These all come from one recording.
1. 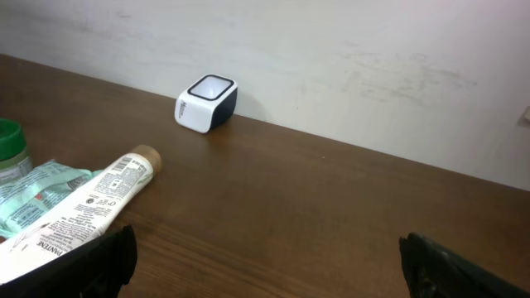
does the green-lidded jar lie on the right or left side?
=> left
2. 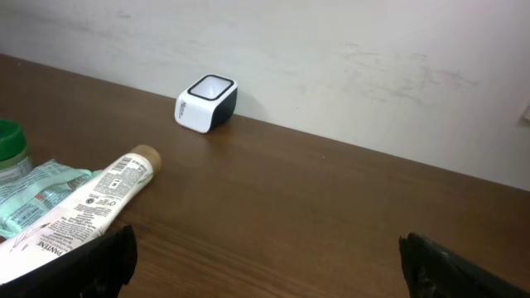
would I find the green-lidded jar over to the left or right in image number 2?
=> left
